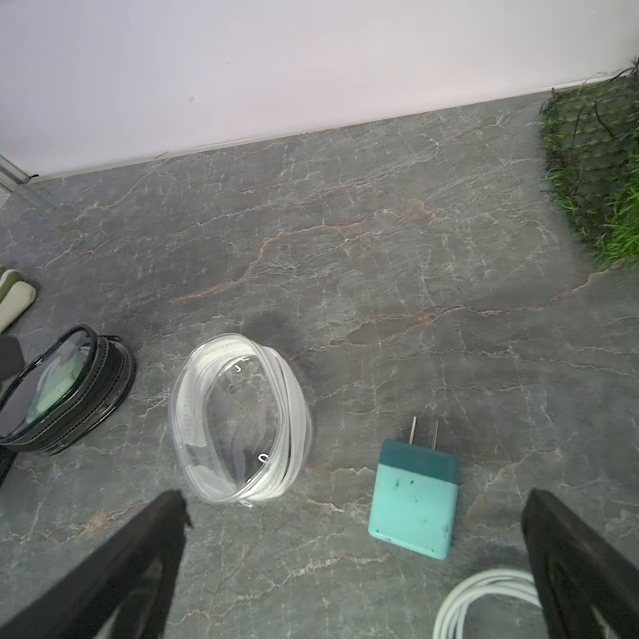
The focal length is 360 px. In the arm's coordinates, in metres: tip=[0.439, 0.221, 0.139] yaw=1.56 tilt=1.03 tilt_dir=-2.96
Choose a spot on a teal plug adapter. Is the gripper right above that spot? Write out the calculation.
Teal plug adapter: at (414, 498)
Spot straight below the gripper: (416, 526)
Offset right in the picture ~ 0.000 m
Offset up in the picture ~ 0.012 m
Picture right, in the arm's axes = (cos(yaw), sin(yaw)) = (cos(1.56), sin(1.56)) = (0.011, 1.000)
Picture up, in the arm's axes = (-sin(yaw), cos(yaw)) = (-1.000, 0.011)
Move = offset right * picture right + offset up * picture up = 0.000 * (0.011, 1.000) + 0.012 * (-1.000, 0.011) = (-0.012, 0.000) m
New position = tip + move = (0.439, 0.221) + (-0.012, 0.000) = (0.427, 0.221) m
Distance to move = sqrt((-0.012)**2 + 0.000**2) = 0.012 m
Lined up (within 0.02 m)? 0.012 < 0.02, so yes
